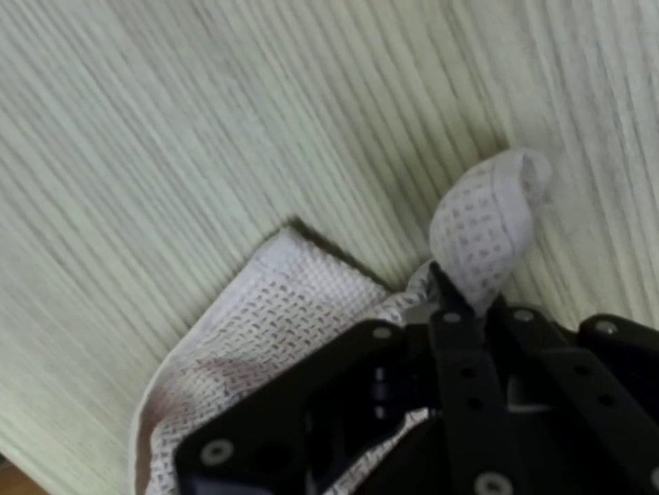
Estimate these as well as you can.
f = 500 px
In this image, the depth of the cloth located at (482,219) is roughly 5.6 in.
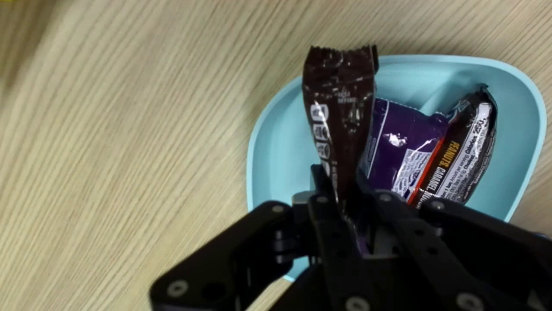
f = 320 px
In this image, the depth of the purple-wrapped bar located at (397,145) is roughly 7.6 in.
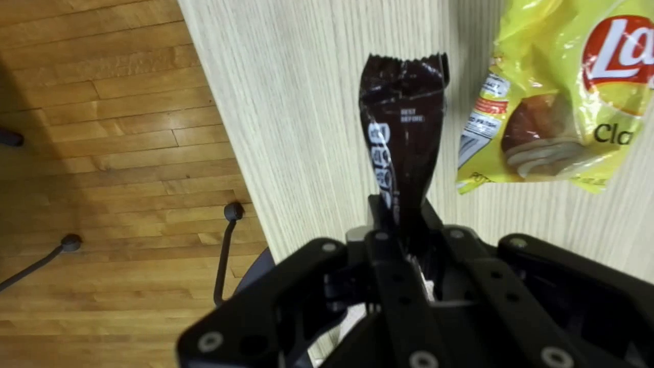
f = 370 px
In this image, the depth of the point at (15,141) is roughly 49.7 in.
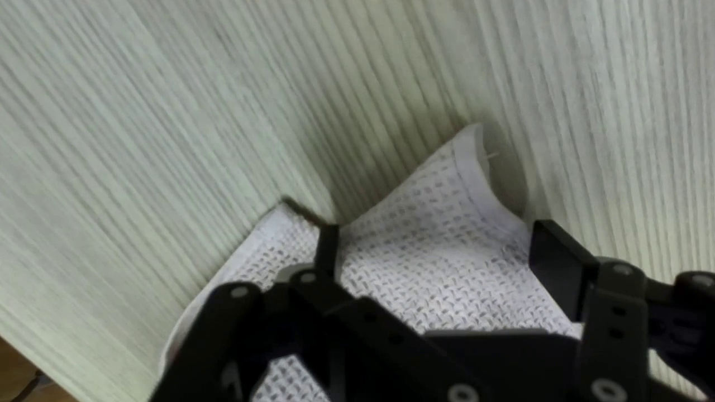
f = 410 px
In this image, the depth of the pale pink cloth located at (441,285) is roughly 6.7 in.
